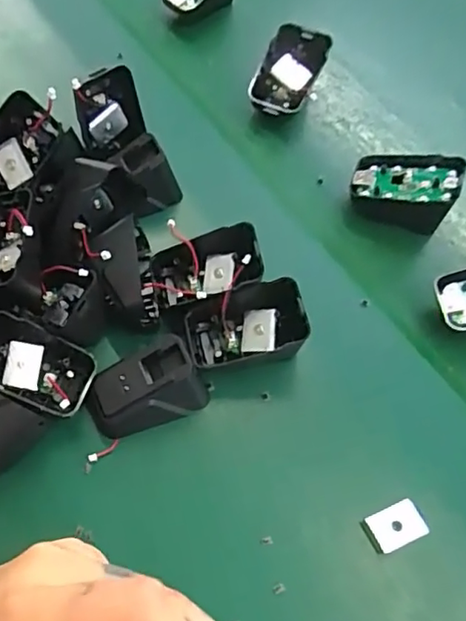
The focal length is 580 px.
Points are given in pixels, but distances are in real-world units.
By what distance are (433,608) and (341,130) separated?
0.36m

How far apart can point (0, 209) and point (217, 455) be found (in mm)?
206

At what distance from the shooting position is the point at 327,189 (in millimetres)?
460

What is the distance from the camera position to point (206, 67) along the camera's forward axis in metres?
0.53

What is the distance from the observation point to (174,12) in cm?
55.1

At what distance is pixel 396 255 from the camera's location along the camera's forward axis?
44.0 cm

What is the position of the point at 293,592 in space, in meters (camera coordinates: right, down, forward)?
(0.032, 0.151, 0.298)

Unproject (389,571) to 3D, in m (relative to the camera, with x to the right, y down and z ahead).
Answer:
(0.083, 0.142, 0.311)

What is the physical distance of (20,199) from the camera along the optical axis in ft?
1.19

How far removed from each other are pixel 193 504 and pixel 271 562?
0.172 feet

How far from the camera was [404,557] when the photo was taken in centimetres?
31.6

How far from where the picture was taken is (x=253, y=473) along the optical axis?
33.0 cm

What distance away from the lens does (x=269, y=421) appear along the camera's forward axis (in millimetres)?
349

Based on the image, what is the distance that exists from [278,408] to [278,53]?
285 millimetres

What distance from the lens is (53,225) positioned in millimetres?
376

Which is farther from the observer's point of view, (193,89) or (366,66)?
(366,66)

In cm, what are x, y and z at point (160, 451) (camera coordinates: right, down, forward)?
(-4.4, 8.5, 33.3)

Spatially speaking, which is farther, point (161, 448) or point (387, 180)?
point (387, 180)

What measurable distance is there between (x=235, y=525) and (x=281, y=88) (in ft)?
1.11

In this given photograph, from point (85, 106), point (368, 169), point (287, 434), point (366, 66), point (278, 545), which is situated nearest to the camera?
point (278, 545)

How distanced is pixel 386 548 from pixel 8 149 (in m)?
0.33

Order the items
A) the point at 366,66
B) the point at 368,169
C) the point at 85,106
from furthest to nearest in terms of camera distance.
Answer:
the point at 366,66 > the point at 368,169 > the point at 85,106

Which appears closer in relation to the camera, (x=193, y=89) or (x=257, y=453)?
(x=257, y=453)
